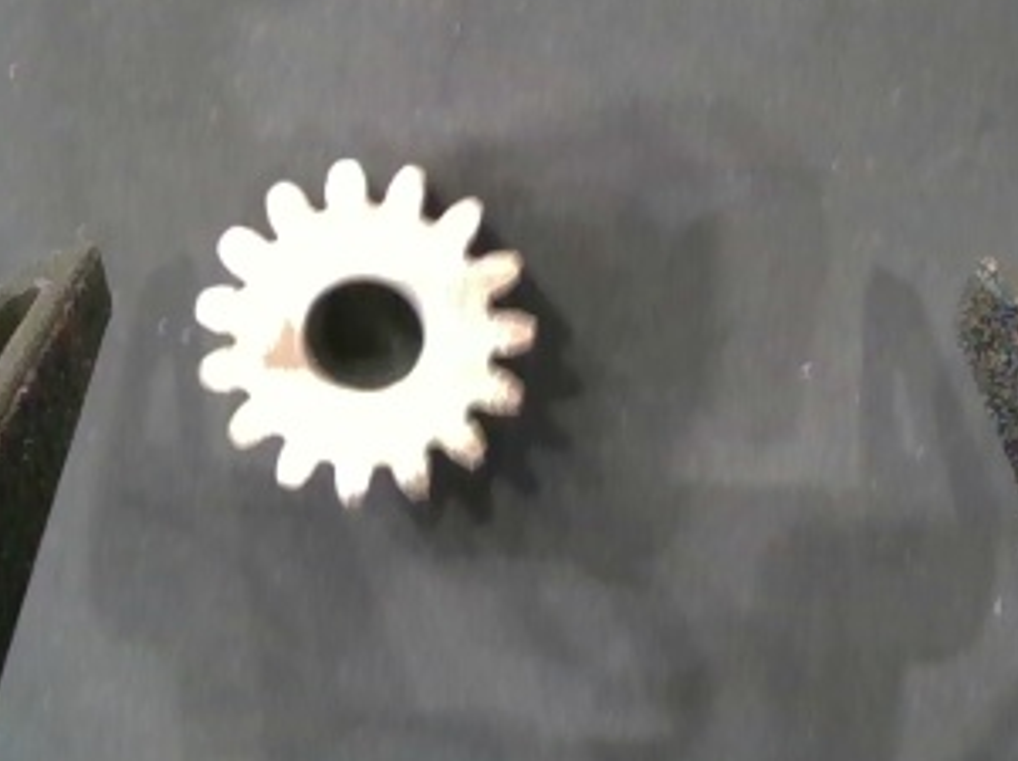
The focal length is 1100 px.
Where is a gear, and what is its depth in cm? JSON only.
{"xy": [370, 333], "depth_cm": 16.0}
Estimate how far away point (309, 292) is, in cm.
13.7
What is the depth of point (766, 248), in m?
0.163
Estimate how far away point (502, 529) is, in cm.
16.6
